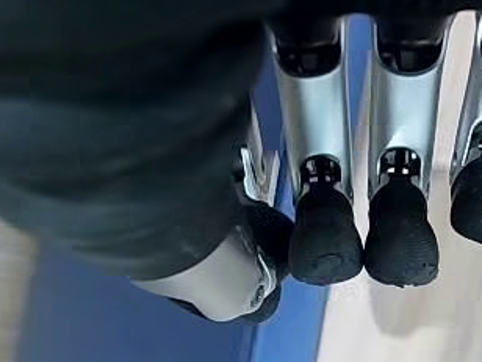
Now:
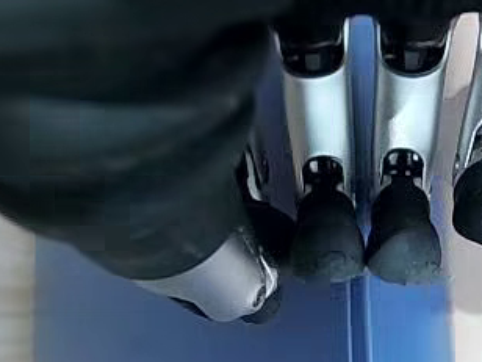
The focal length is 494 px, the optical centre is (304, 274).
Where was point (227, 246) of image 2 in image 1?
on the gripper
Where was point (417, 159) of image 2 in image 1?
on the gripper
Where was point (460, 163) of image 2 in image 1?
on the gripper
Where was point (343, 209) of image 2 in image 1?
on the gripper
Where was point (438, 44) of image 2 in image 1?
on the gripper
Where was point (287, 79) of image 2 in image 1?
on the gripper
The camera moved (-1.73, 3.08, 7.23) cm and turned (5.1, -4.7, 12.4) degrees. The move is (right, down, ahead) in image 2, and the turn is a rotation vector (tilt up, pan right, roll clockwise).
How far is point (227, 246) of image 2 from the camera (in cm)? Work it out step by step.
Same point in image 1: it moves with the camera, so can't triangulate
Estimated depth ≈ 8.8 cm
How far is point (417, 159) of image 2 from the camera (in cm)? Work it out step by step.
Same point in image 1: it moves with the camera, so can't triangulate
Estimated depth ≈ 11.9 cm
